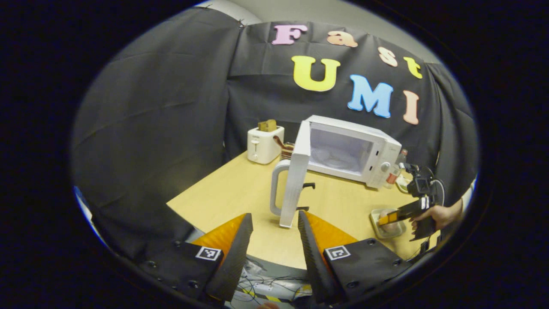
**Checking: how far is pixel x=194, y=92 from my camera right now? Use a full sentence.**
Pixel x=194, y=92 sits 65.0 centimetres from the camera.

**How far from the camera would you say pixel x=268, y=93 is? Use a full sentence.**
From the lens, pixel x=268, y=93 is about 88.4 centimetres away.

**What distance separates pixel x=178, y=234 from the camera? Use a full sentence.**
The camera is separated from pixel x=178, y=234 by 68.8 centimetres.

